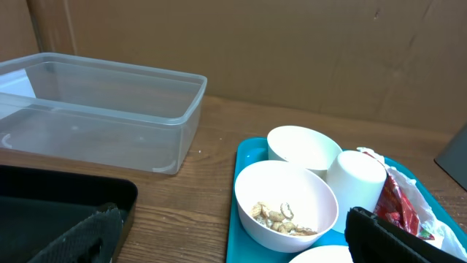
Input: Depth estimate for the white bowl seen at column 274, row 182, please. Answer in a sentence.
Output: I'd say 31.4 centimetres.
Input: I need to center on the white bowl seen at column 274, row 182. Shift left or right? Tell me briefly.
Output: Right, as far as I can tell.
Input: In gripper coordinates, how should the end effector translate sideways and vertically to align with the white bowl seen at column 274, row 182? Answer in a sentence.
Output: Move the gripper 5.4 centimetres right and 12.5 centimetres down.
